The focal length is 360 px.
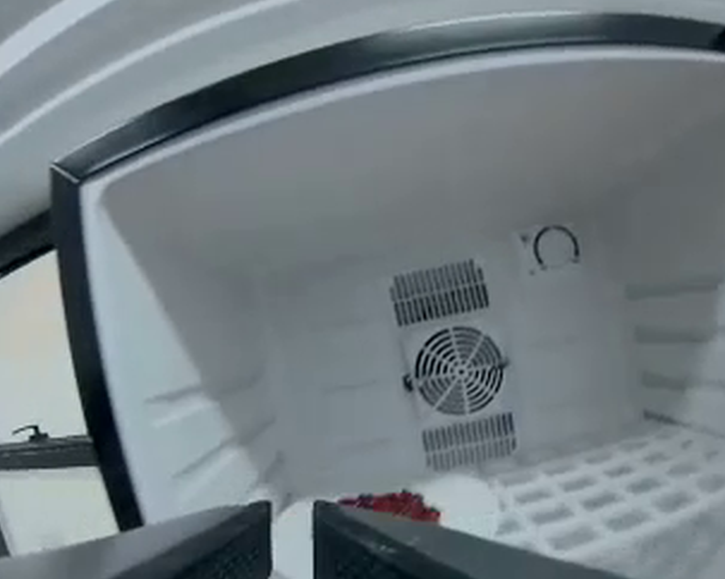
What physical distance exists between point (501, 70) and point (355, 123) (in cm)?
6.6

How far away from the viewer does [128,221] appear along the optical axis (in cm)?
15.8

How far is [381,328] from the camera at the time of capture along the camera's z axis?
33.7 centimetres

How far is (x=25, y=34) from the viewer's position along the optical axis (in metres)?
0.578

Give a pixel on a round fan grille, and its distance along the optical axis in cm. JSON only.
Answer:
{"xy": [460, 369], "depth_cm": 32.7}

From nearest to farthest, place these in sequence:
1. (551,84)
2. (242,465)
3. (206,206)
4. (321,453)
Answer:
(551,84), (206,206), (242,465), (321,453)

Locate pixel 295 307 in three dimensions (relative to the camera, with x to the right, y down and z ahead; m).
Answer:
(-0.064, 0.017, 0.342)

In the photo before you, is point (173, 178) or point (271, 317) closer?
point (173, 178)

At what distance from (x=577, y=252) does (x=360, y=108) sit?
281 millimetres

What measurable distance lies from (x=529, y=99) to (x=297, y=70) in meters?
0.109

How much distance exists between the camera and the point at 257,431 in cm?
26.6

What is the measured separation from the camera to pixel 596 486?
210 mm

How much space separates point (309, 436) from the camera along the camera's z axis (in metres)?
0.326

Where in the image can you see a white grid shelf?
(632, 489)

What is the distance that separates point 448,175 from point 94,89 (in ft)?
3.392

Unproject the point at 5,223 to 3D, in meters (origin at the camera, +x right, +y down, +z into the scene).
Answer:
(-1.298, -0.288, 0.955)

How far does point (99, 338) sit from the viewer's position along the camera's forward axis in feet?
0.442

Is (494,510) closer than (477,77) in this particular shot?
No

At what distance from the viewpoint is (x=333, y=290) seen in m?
0.343
